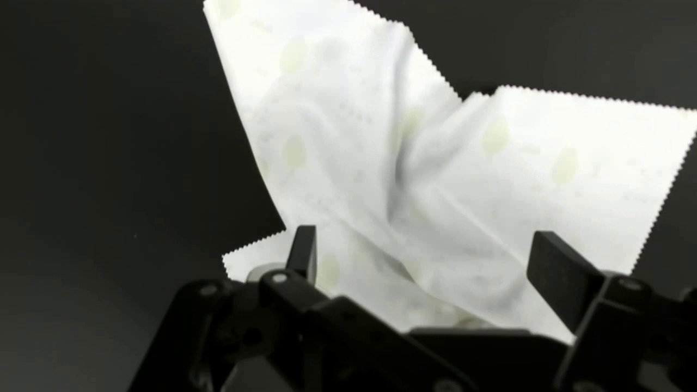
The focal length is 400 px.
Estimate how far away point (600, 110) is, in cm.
19.5
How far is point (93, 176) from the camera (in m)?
0.232
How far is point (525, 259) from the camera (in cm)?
22.7
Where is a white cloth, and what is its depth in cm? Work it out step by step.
Position in the image: (427, 176)
Opposite edges: (244, 125), (641, 246)
Span in the image = √((641 − 244)² + (246 − 125)²) = 415 px
Actual span ≈ 22.5 cm
Distance from the camera = focal length × actual span / span in the image = 400 × 22.5 / 415 = 21.7 cm
